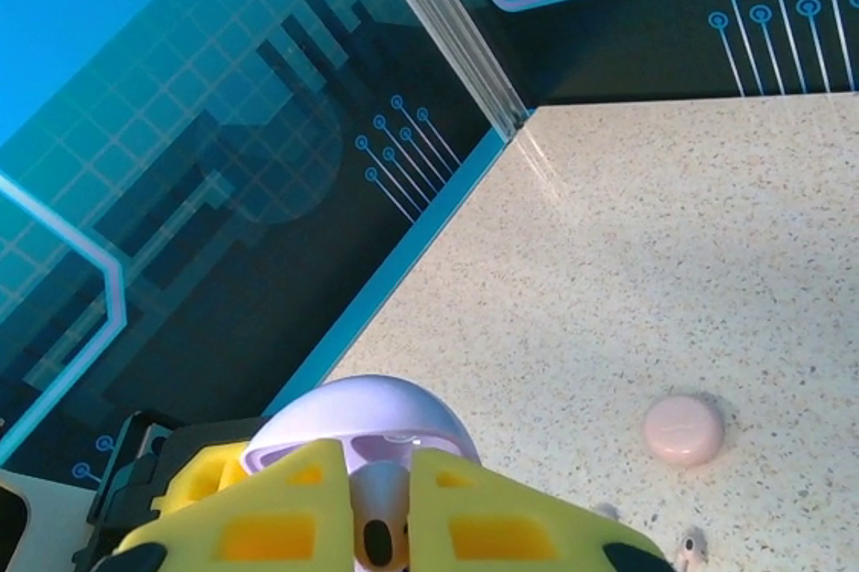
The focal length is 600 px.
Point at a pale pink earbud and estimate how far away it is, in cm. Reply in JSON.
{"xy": [687, 549], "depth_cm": 36.0}
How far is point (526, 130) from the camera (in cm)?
78.7
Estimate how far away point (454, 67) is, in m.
0.80
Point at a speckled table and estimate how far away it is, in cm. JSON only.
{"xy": [676, 238], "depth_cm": 52.2}
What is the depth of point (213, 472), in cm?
15.2
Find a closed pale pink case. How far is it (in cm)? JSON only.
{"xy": [684, 429], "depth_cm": 39.2}
